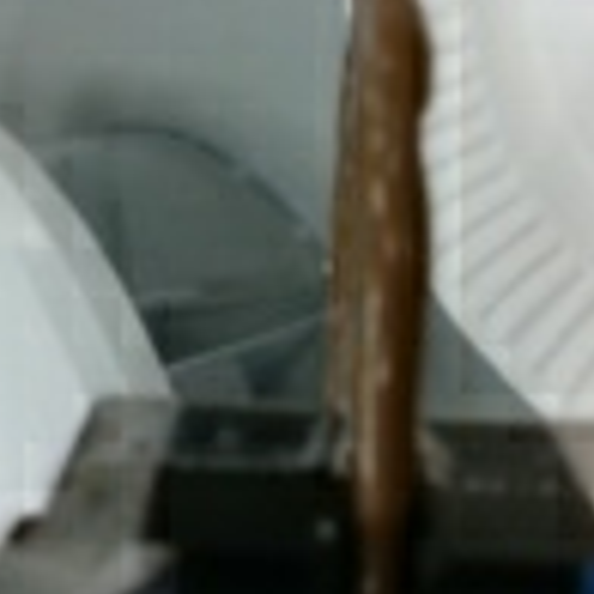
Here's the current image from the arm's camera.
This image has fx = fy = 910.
Calculate the distance from the spot at pixel (172,257) to the spot at pixel (15,439). [centimeters]
6.5
Compare the depth of the spot at pixel (493,239) and the spot at pixel (172,257); which is closer to the camera?
spot at pixel (493,239)
Given the spot at pixel (33,245) and the spot at pixel (209,366), return the one closer to the camera.
spot at pixel (33,245)
